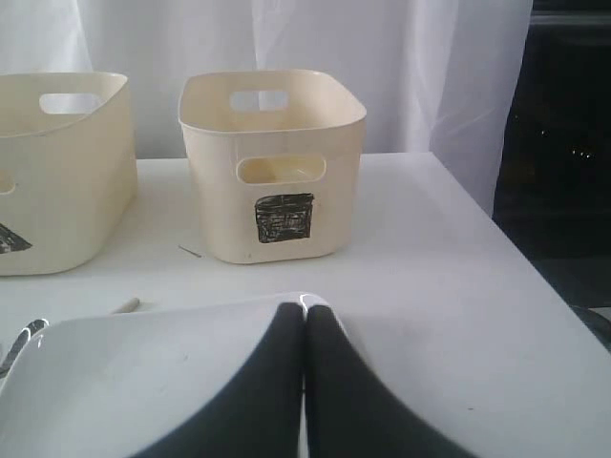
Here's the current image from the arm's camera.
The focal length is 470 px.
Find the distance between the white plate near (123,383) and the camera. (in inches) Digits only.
13.3
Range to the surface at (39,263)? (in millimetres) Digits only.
454
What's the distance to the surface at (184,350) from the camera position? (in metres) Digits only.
0.365
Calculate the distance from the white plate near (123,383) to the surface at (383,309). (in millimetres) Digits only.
215
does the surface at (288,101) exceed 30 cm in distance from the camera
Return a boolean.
true
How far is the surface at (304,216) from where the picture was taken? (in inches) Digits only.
17.7
